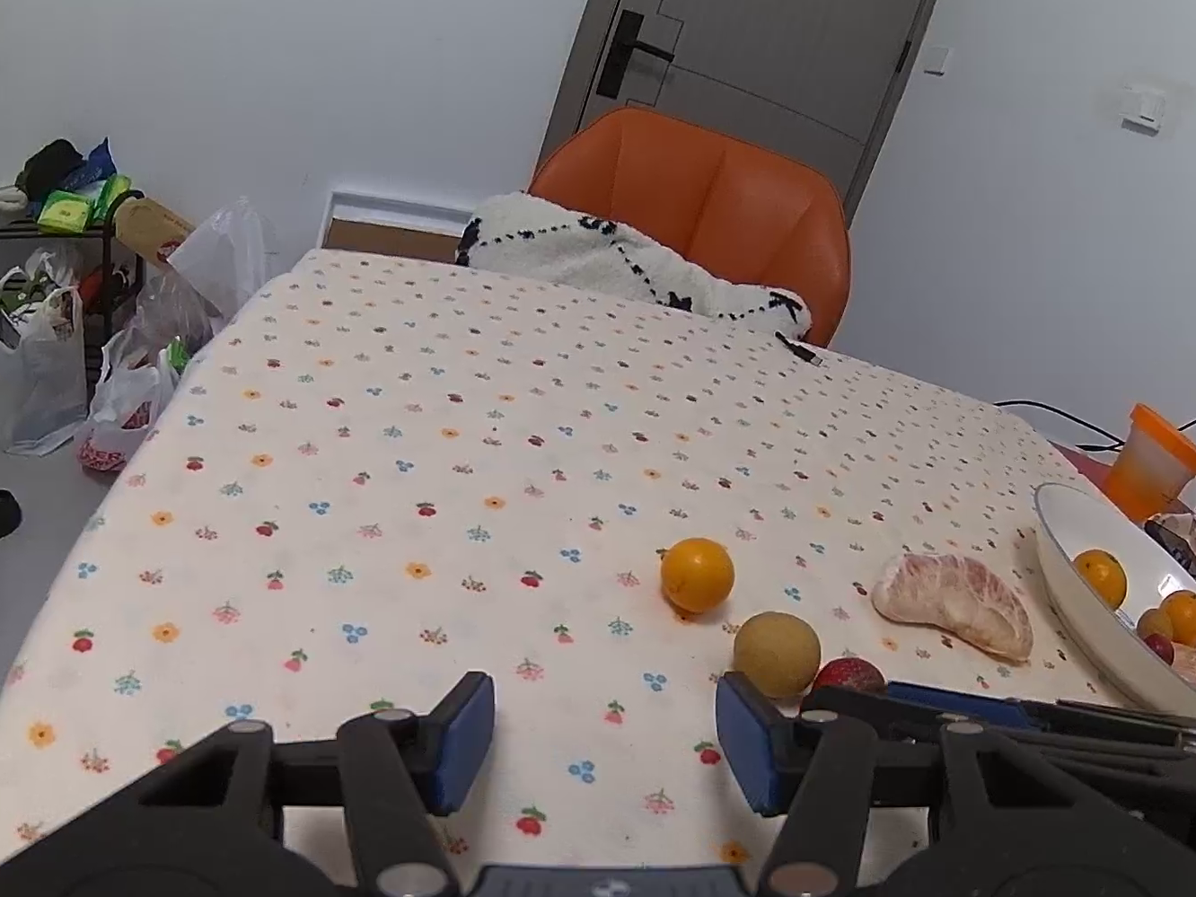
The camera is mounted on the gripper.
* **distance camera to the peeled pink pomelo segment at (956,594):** 26.5 centimetres.
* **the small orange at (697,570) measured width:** 2.4 centimetres.
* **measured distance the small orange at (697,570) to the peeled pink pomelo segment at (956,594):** 13.4 centimetres.
